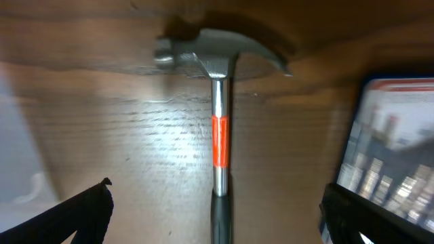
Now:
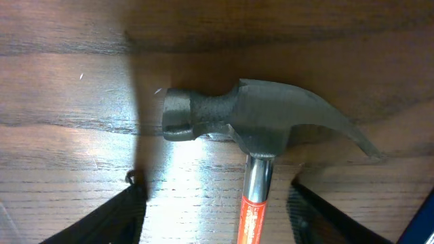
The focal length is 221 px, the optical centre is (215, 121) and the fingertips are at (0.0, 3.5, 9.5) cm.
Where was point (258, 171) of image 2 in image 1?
[218, 91]
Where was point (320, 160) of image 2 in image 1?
[266, 91]
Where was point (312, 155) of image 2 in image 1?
[260, 87]
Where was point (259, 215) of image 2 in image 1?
[223, 128]
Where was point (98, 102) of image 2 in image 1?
[115, 51]
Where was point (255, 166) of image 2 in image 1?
[215, 87]
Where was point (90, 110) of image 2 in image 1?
[110, 57]
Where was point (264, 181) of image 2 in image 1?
[223, 99]
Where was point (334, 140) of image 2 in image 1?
[272, 74]
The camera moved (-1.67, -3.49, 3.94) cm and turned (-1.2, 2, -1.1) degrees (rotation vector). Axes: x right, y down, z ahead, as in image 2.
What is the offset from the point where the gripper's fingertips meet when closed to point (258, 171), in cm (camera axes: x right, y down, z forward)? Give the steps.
Same point in image 1: (218, 91)
Lens distortion: small
Corrected for the turn = (218, 91) rotated by (1.2, -2, 1.1) degrees = (211, 86)
Shift in y = 86 - 171 = -85 px
Pixels from centre = 86 - 121 = -35 px
Depth = (focal length * move down - pixels from centre * move ahead) / shift = (221 * (-3.49) - (-35) * 3.94) / (-85) = (-771.29 - (-137.9)) / (-85) = -633.39 / (-85) = 7.5 cm
Right of the camera = (x - centre x) * depth / focal length = (258 - 215) * 7.5 / 221 = 1.5 cm
Down from the camera = (y - centre y) * depth / focal length = (171 - 121) * 7.5 / 221 = 1.7 cm
From the fingertips = (right, down, depth) - fingertips = (1.5, 1.7, 7.5) - (0.0, 3.5, 9.5) = (1.5, -1.8, -2.0) cm
Between the fingers? no
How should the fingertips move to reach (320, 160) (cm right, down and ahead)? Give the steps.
Same point in image 1: (266, 91)
Lens distortion: small
Corrected for the turn = (266, 91) rotated by (1.2, -2, 1.1) degrees = (259, 87)
Shift in y = 87 - 160 = -73 px
Pixels from centre = 87 - 121 = -34 px
Depth = (focal length * move down - pixels from centre * move ahead) / shift = (221 * (-3.49) - (-34) * 3.94) / (-73) = (-771.29 - (-133.96)) / (-73) = -637.33 / (-73) = 8.7 cm
Right of the camera = (x - centre x) * depth / focal length = (320 - 215) * 8.7 / 221 = 4.1 cm
Down from the camera = (y - centre y) * depth / focal length = (160 - 121) * 8.7 / 221 = 1.5 cm
From the fingertips = (right, down, depth) - fingertips = (4.1, 1.5, 8.7) - (0.0, 3.5, 9.5) = (4.1, -2.0, -0.8) cm
Between the fingers? no
